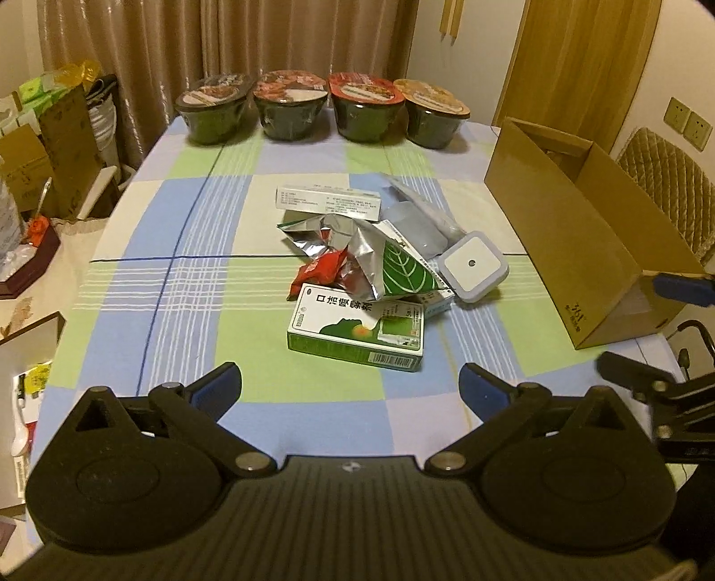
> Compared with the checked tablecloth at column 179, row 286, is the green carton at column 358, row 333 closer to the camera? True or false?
True
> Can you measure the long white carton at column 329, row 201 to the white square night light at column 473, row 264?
Close to 175 millimetres.
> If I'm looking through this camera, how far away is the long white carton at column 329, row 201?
373 millimetres from the camera.
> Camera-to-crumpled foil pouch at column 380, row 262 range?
I'd say 283 millimetres.
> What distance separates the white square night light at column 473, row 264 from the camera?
Estimated at 339 millimetres.
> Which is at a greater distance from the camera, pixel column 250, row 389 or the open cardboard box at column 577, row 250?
The open cardboard box at column 577, row 250 is further.
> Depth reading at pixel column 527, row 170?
It's roughly 399 millimetres from the lens.
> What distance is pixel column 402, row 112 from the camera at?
It's roughly 602 millimetres from the lens.
